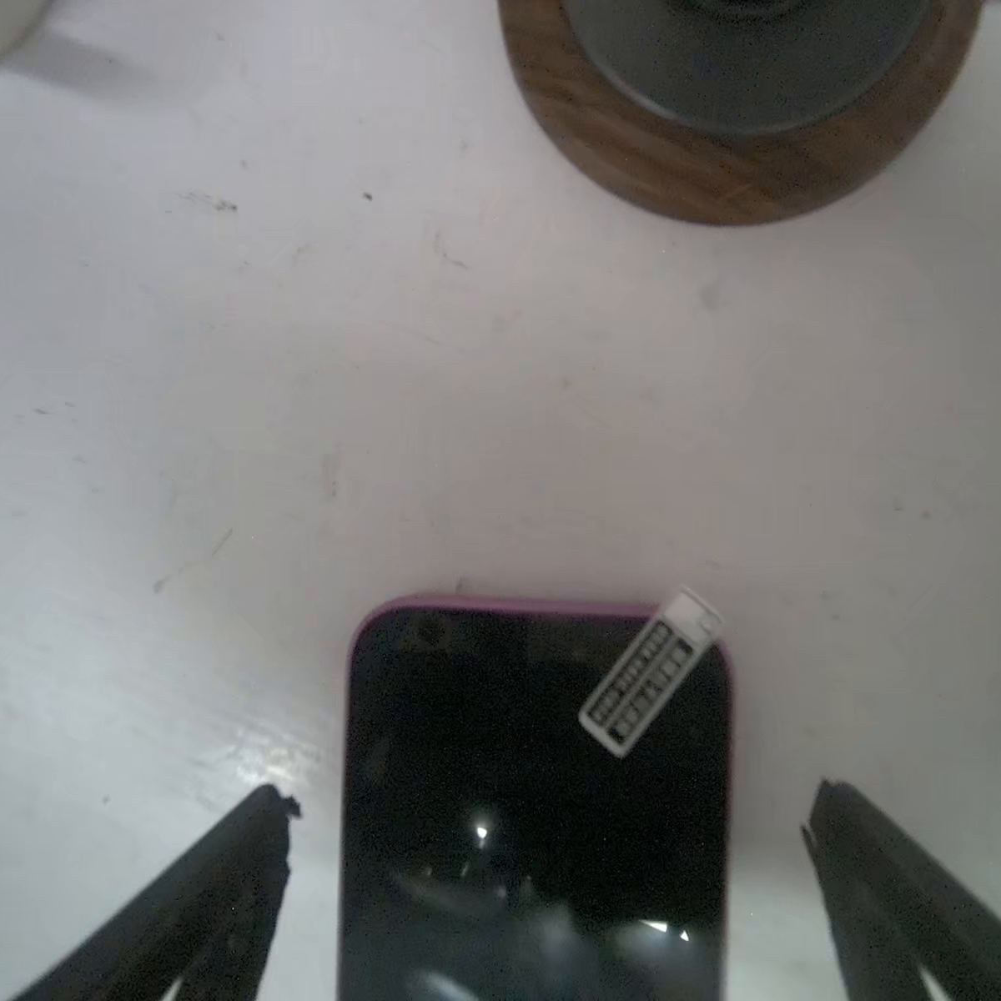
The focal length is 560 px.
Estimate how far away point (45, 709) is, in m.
0.118
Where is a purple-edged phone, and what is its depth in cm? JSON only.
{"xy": [534, 857], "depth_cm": 10.5}
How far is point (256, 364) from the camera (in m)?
0.118
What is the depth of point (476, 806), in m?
0.106
